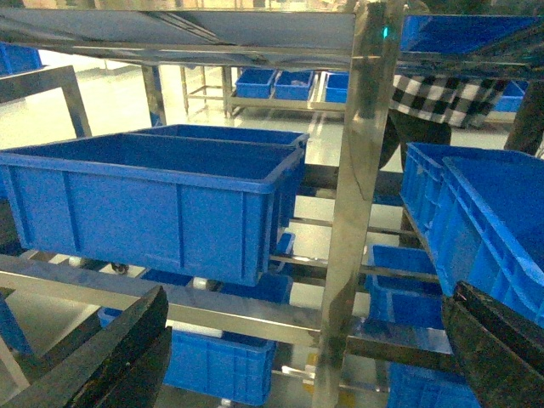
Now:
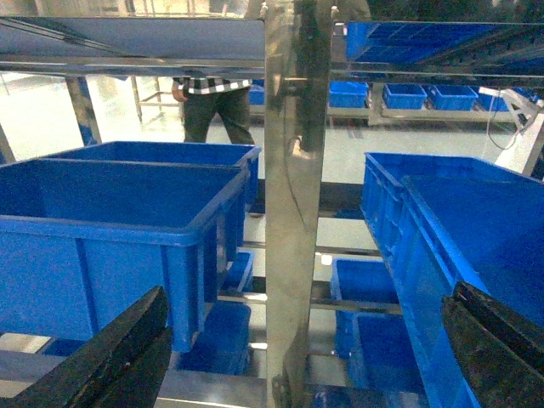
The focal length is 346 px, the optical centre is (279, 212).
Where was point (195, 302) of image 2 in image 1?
[262, 246]
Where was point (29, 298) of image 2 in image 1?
[133, 233]
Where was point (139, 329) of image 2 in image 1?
on the gripper
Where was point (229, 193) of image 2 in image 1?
[290, 162]
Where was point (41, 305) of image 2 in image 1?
[141, 239]
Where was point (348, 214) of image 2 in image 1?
[386, 201]
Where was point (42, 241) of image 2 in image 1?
[150, 186]
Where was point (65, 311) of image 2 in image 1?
[159, 245]
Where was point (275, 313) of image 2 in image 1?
[337, 240]
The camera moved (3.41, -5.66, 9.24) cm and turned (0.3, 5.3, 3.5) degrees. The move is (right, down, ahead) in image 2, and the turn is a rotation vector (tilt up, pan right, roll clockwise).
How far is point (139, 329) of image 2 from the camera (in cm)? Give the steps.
Match in image 1: it moves with the camera, so can't triangulate
Depth by eye ≈ 8.5 cm
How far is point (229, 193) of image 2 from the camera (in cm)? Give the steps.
Match in image 1: (290, 162)
Lens distortion: small
With the camera's turn undone = (290, 162) rotated by (-0.3, -5.3, -3.5) degrees = (255, 164)
Shift in y = 164 − 193 = -29 px
Pixels from centre = 164 − 212 = -48 px
Depth = (focal length × move down − pixels from centre × move ahead) / shift = (346 × (-5.66) − (-48) × 9.24) / (-29) = (-1958.36 − (-443.52)) / (-29) = -1514.84 / (-29) = 52.2 cm
